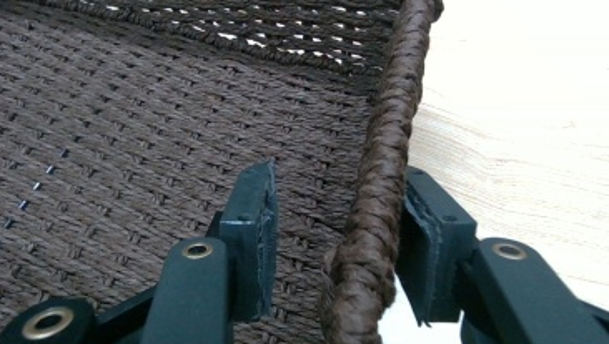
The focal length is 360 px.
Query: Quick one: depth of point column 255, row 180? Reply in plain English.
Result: Its depth is about 9.6 centimetres.
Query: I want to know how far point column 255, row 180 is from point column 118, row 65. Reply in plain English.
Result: My estimate is 22.0 centimetres.
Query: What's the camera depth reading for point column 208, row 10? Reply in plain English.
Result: Around 25.1 centimetres.
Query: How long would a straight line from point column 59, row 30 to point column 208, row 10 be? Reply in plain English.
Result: Roughly 13.1 centimetres.
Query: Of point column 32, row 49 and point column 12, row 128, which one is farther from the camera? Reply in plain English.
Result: Point column 32, row 49 is further.
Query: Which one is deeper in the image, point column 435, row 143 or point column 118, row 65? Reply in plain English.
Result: Point column 118, row 65 is the more distant one.
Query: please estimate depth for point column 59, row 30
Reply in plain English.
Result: It's roughly 28.0 centimetres from the lens.
